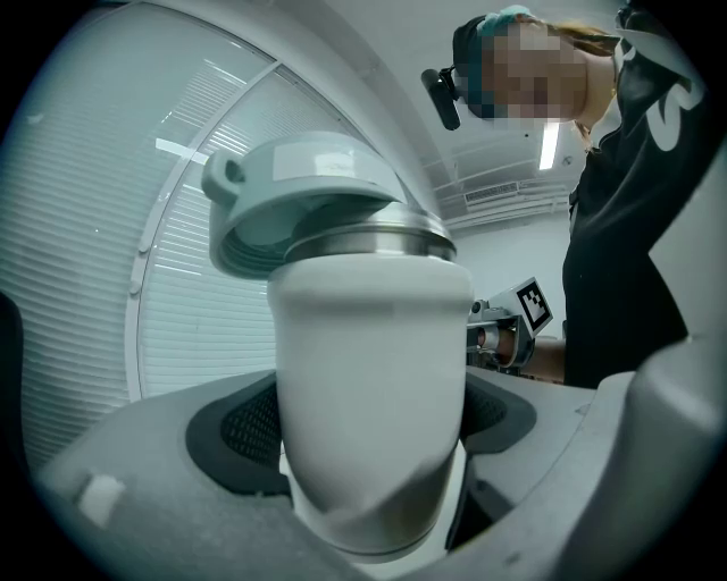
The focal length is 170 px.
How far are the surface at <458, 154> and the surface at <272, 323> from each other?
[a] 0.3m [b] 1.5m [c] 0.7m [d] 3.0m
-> d
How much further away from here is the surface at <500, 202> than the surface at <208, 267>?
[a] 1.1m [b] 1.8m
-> b
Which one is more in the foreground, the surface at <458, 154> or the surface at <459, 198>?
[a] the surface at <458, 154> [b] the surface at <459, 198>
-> a
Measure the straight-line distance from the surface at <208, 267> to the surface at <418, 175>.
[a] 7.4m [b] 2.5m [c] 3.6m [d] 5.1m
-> b
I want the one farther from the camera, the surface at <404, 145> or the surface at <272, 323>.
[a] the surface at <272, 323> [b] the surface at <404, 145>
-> b
